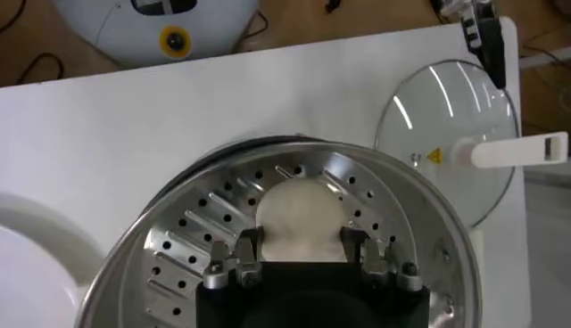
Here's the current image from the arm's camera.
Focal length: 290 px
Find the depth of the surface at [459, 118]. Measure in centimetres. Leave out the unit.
49.2
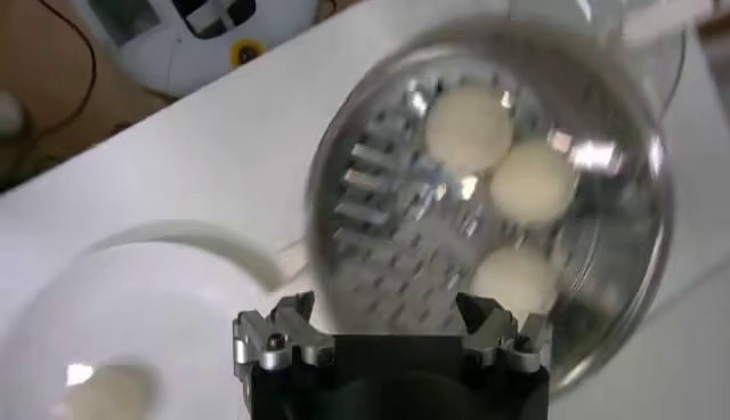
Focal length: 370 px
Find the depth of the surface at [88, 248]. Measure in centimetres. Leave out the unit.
42.0
